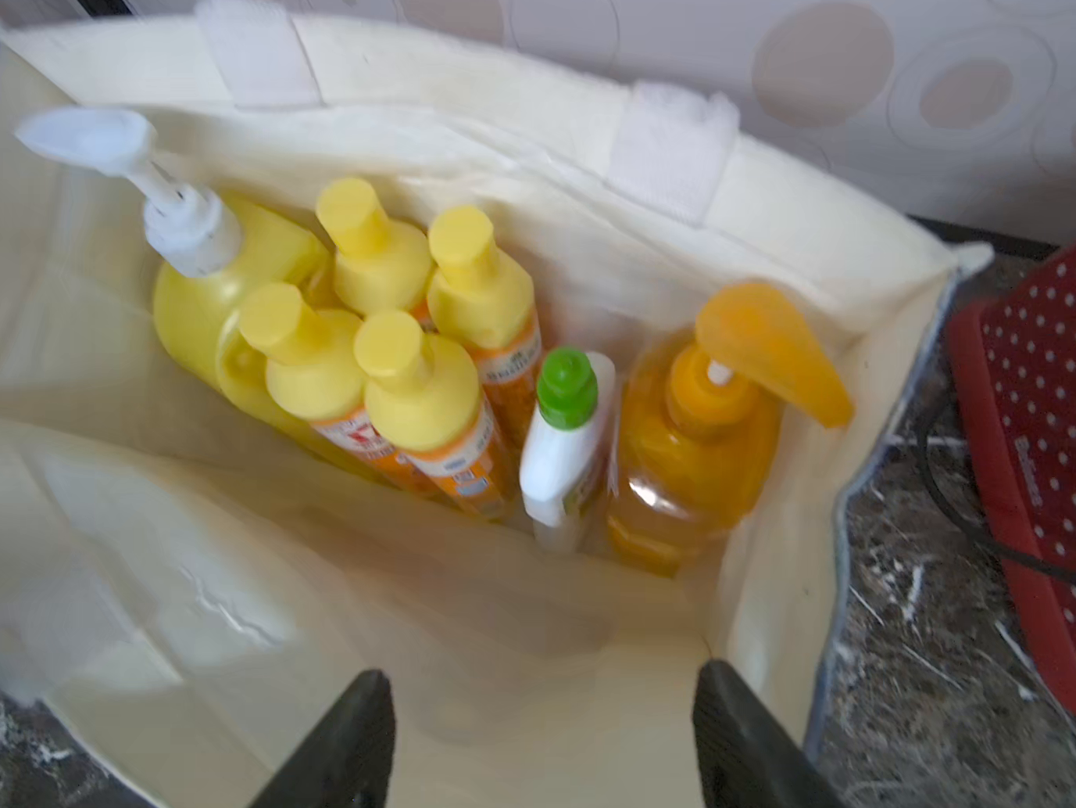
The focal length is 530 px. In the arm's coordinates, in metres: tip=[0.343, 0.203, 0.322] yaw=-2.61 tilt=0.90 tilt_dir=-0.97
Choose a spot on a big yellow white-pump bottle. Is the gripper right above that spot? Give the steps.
Big yellow white-pump bottle: at (218, 293)
Spot straight below the gripper: (581, 663)
Offset right in the picture ≈ -0.162 m
Offset up in the picture ≈ 0.147 m
Picture right, in the arm's axes = (cos(yaw), sin(yaw)) = (cos(-2.61), sin(-2.61)) = (-0.862, -0.507)
Picture up, in the arm's axes = (-sin(yaw), cos(yaw)) = (0.507, -0.862)
Move = offset right * picture right + offset up * picture up = -0.162 * (-0.862, -0.507) + 0.147 * (0.507, -0.862) = (0.214, -0.045) m
New position = tip + move = (0.343, 0.203) + (0.214, -0.045) = (0.557, 0.158) m
Length of the move = sqrt(0.214^2 + (-0.045)^2) = 0.219 m
Lined up (within 0.02 m)? 0.219 >= 0.02, so no
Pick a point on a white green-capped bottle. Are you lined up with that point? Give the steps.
White green-capped bottle: at (562, 448)
Spot straight below the gripper: (581, 663)
Offset right in the picture ≈ -0.004 m
Offset up in the picture ≈ 0.094 m
Picture right, in the arm's axes = (cos(yaw), sin(yaw)) = (cos(-2.61), sin(-2.61)) = (-0.862, -0.507)
Picture up, in the arm's axes = (-sin(yaw), cos(yaw)) = (0.507, -0.862)
Move = offset right * picture right + offset up * picture up = -0.004 * (-0.862, -0.507) + 0.094 * (0.507, -0.862) = (0.051, -0.079) m
New position = tip + move = (0.343, 0.203) + (0.051, -0.079) = (0.394, 0.124) m
Length of the move = sqrt(0.051^2 + (-0.079)^2) = 0.094 m
Lined up (within 0.02 m)? 0.094 >= 0.02, so no
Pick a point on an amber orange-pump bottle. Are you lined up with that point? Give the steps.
Amber orange-pump bottle: at (696, 430)
Spot straight below the gripper: (581, 663)
Offset right in the picture ≈ 0.053 m
Offset up in the picture ≈ 0.082 m
Picture right, in the arm's axes = (cos(yaw), sin(yaw)) = (cos(-2.61), sin(-2.61)) = (-0.862, -0.507)
Picture up, in the arm's axes = (-sin(yaw), cos(yaw)) = (0.507, -0.862)
Move = offset right * picture right + offset up * picture up = 0.053 * (-0.862, -0.507) + 0.082 * (0.507, -0.862) = (-0.004, -0.098) m
New position = tip + move = (0.343, 0.203) + (-0.004, -0.098) = (0.339, 0.105) m
Length of the move = sqrt((-0.004)^2 + (-0.098)^2) = 0.098 m
Lined up (within 0.02 m)? 0.098 >= 0.02, so no
